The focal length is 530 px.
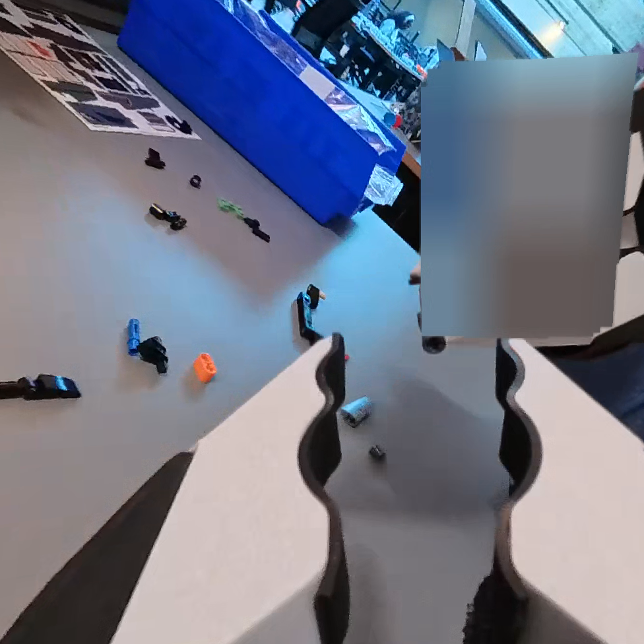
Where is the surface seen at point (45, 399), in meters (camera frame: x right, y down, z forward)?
(-0.110, 0.036, 0.243)

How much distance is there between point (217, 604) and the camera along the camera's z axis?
0.219ft

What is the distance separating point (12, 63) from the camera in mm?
455

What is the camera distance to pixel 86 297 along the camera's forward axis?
30.7 centimetres

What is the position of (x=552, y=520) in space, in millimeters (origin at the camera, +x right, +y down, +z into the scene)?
(34, 30, 70)

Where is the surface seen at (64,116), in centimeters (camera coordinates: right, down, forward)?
(-17.2, -13.6, 44.3)

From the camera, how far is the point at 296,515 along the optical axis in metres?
0.079

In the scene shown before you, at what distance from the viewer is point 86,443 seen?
0.236m

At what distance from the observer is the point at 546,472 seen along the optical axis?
0.260 feet

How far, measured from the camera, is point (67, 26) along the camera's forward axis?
584 mm

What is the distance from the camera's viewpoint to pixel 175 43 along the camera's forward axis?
23.84 inches

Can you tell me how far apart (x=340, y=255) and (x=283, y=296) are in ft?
0.554

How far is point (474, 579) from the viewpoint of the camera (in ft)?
1.010
